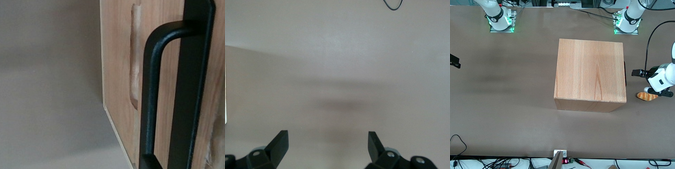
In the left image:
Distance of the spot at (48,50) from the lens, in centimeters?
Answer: I'd estimate 42.2 centimeters.
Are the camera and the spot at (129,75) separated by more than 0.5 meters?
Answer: No.
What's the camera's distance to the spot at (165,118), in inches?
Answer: 9.8 inches from the camera.
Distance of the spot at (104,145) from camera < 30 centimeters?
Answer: No.
